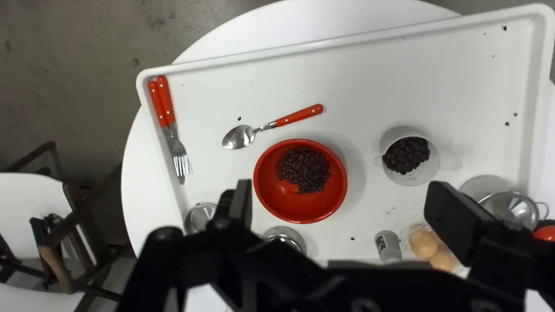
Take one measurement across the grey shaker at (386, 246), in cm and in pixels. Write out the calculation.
Actual size ≈ 4.3 cm
Endpoints: (376, 248), (399, 244)
Size in pixels = √((399 − 376)² + (248 − 244)²) = 23 px
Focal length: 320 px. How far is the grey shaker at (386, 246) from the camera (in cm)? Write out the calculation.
Distance = focal length × actual size ÷ size in pixels = 320 × 4.3 ÷ 23 = 59.8 cm
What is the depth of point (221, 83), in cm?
58.0
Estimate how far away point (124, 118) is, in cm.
161.9
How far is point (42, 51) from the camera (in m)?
1.548
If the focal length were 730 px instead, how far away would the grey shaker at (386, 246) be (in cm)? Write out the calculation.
Distance = focal length × actual size ÷ size in pixels = 730 × 4.3 ÷ 23 = 136.5 cm
